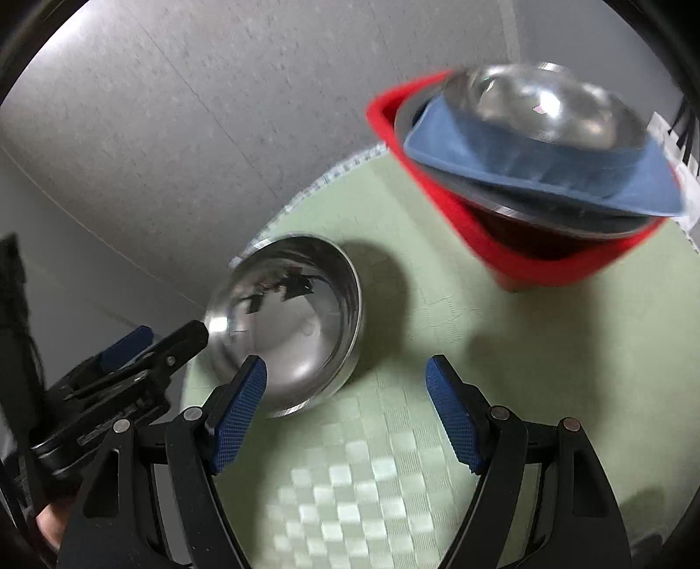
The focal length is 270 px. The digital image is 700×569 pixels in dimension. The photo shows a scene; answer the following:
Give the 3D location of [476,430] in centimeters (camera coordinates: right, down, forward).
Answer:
(3.9, 4.3, 6.5)

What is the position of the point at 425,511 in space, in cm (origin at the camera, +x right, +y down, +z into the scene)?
(5.2, 14.8, 12.6)

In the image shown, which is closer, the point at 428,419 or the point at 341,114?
the point at 428,419

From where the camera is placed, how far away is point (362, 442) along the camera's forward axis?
0.166 metres

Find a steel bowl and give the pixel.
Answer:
[542,105]

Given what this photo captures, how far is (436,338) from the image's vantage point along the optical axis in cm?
17.4

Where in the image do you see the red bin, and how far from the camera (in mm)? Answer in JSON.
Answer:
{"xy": [524, 258], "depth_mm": 100}

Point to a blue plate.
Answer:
(537,175)

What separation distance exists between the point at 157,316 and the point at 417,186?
1244 millimetres

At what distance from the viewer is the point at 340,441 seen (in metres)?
0.172

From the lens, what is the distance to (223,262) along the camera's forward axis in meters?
1.140

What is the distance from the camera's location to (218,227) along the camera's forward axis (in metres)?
0.989

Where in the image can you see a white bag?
(677, 153)

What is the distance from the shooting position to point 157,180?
728 mm

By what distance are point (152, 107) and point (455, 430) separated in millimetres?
968

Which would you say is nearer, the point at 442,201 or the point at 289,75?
the point at 442,201

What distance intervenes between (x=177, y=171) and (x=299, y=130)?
440 mm

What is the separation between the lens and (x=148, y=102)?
1.681ft

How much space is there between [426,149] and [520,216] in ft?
0.213

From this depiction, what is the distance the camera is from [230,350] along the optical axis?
0.640 ft

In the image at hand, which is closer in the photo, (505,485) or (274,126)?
(505,485)
